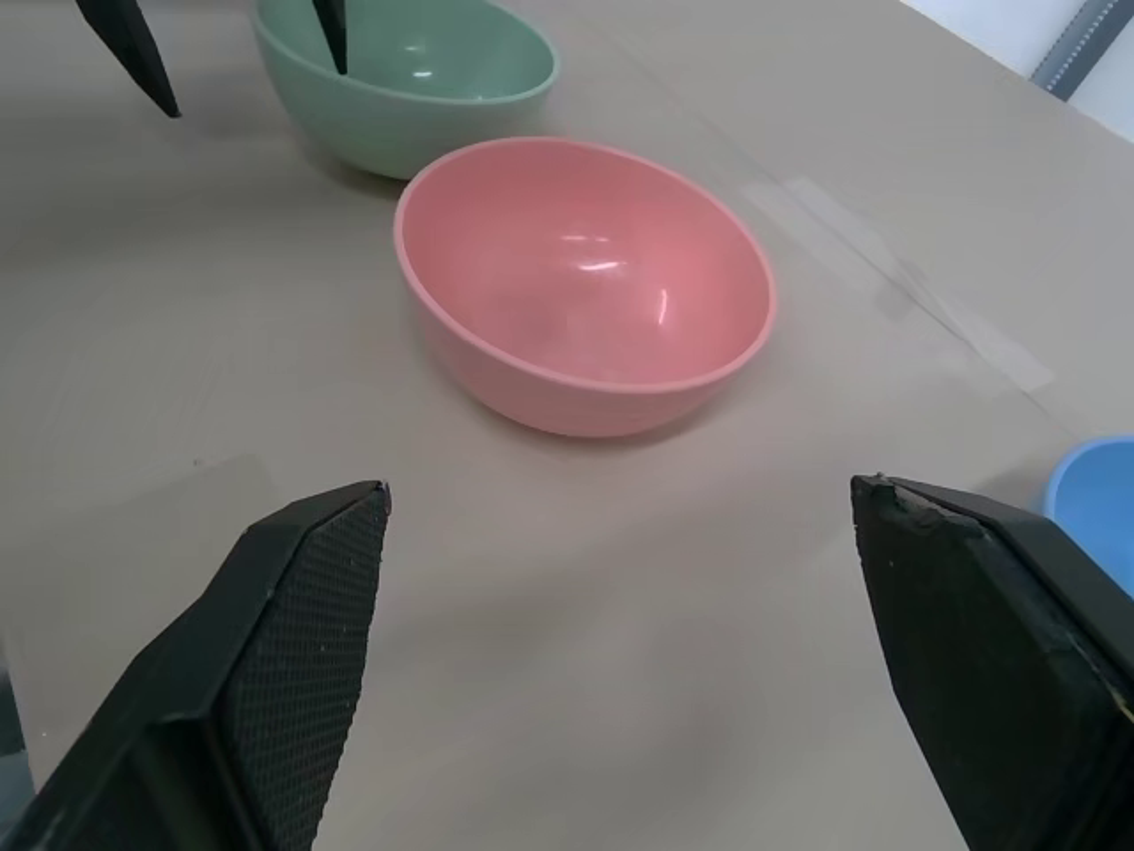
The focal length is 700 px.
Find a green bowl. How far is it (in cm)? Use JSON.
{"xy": [450, 75], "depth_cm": 35.8}
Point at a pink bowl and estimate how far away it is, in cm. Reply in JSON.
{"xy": [592, 293], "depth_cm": 31.0}
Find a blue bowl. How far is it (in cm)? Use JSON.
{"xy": [1088, 497], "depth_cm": 26.1}
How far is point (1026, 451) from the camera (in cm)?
31.9
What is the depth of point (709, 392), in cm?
23.5
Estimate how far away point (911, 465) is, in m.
0.294
